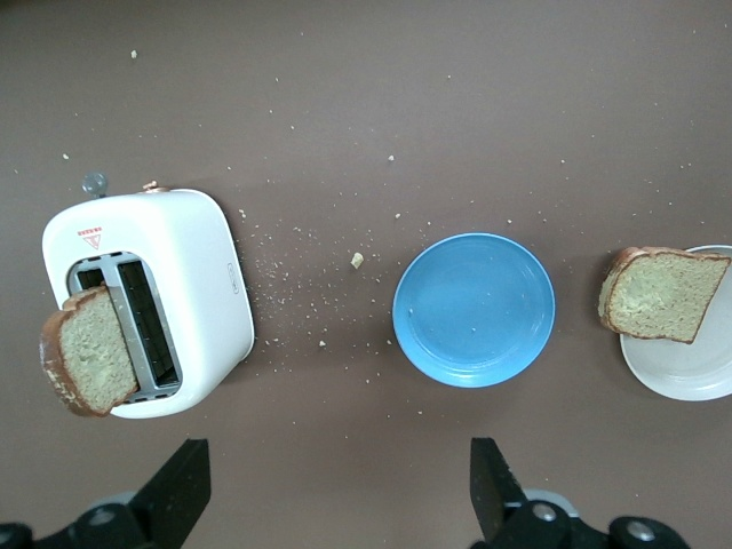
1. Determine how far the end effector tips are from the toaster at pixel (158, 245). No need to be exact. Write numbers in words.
Thirty-two centimetres
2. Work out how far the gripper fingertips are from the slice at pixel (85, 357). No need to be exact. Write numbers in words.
Thirty-two centimetres
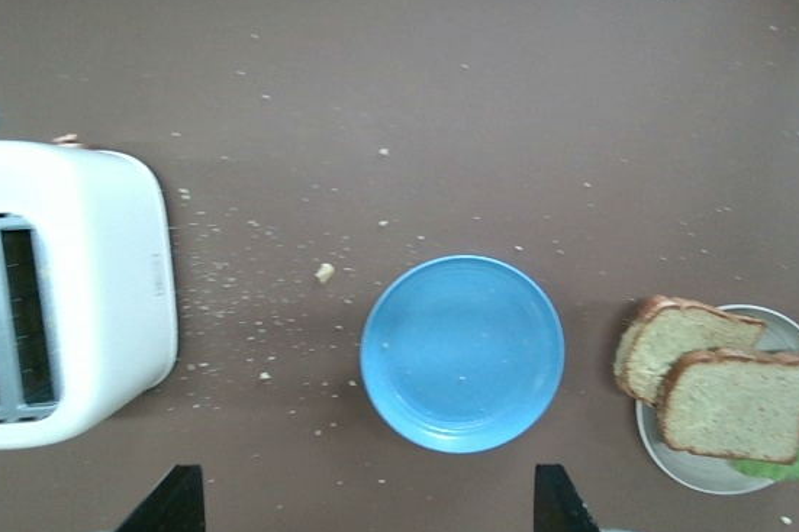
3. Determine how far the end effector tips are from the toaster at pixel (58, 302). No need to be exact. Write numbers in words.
Thirty-two centimetres
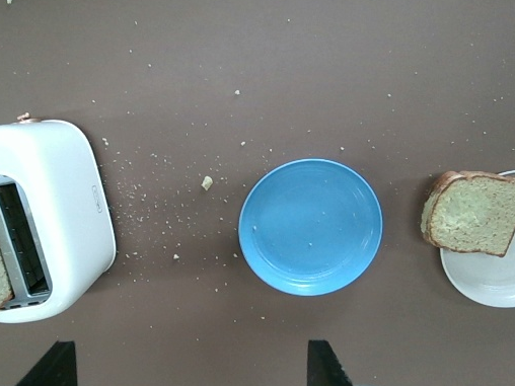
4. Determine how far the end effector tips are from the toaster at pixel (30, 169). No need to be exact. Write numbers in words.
Thirty-two centimetres
